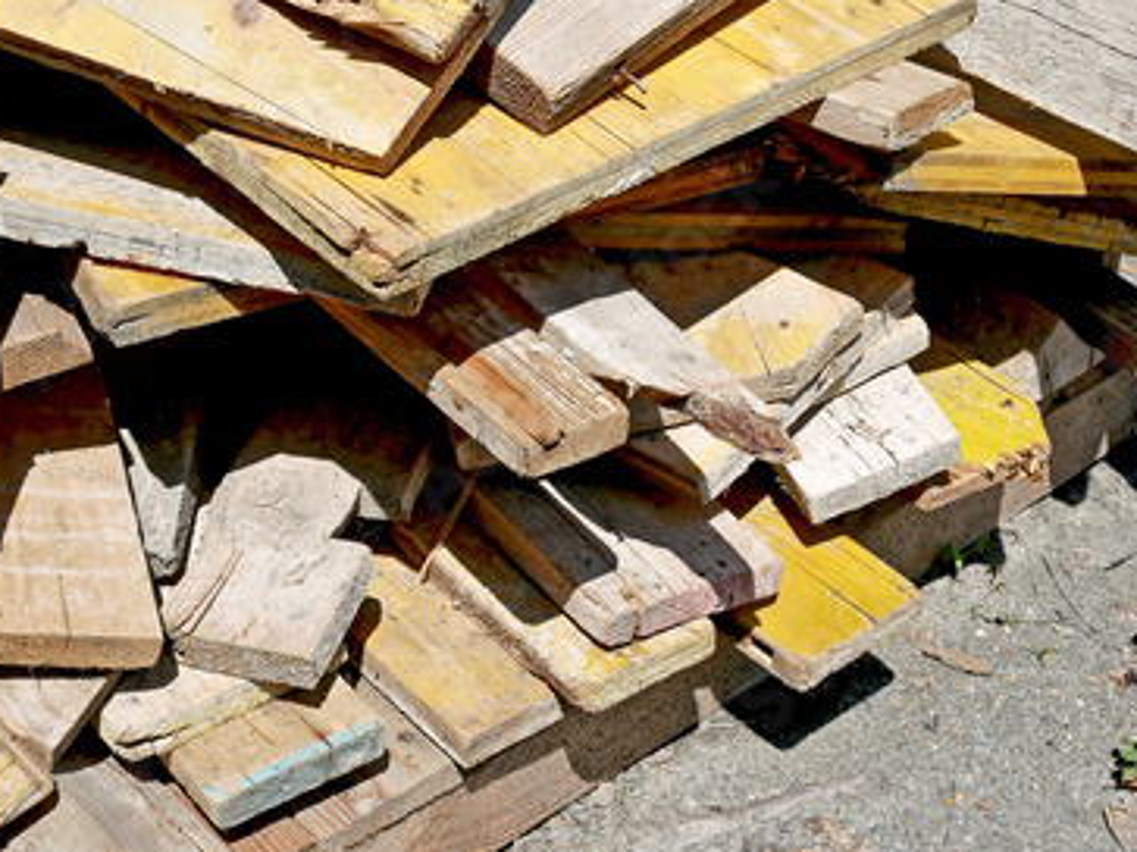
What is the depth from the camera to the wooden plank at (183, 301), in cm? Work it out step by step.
Edge pixels: (77, 258), (296, 298)
Real span across the view ~ 39.4 cm
Span in the image = sqrt((296 - 77)**2 + (298 - 258)**2) = 223 px
Focal length ~ 1590 px
Depth = focal length * real span / span in the image = 1590 * 39.4 / 223 = 280.9 cm
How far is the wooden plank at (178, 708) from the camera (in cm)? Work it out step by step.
Edge pixels: (121, 759), (272, 685)
Real span across the view ~ 30.1 cm
Span in the image = sqrt((272 - 121)**2 + (759 - 685)**2) = 168 px
Depth = focal length * real span / span in the image = 1590 * 30.1 / 168 = 284.9 cm
